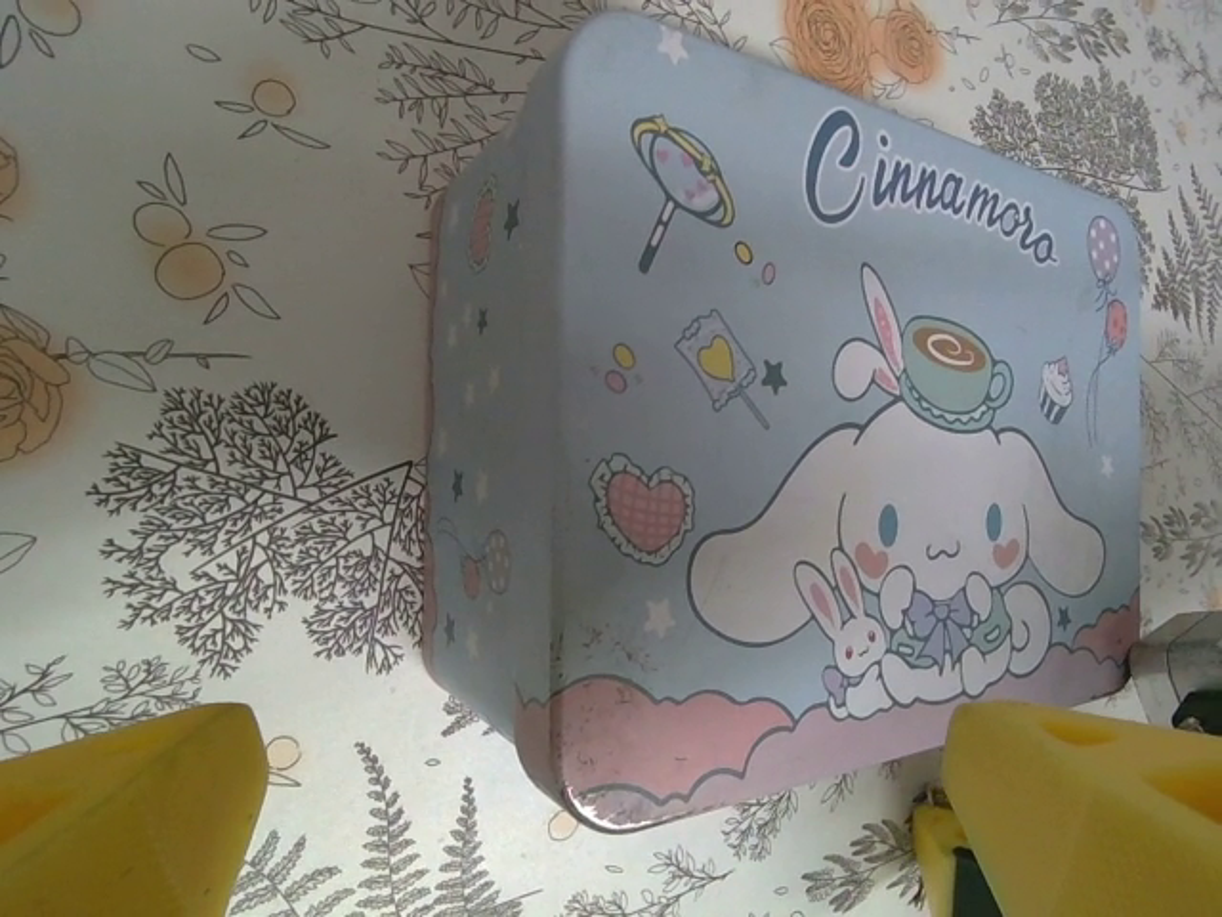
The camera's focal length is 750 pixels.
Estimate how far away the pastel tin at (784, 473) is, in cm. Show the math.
Real size ≈ 12.6 cm
Opposite edges: (775, 789), (797, 77)
Size in the image = √((797 − 775)² + (789 − 77)²) = 712 px
Distance from the camera = focal length × real size / size in the image = 750 × 12.6 / 712 = 13.3 cm
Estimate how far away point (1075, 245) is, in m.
0.181
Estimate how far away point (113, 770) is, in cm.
7.2
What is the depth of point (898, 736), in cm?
14.5
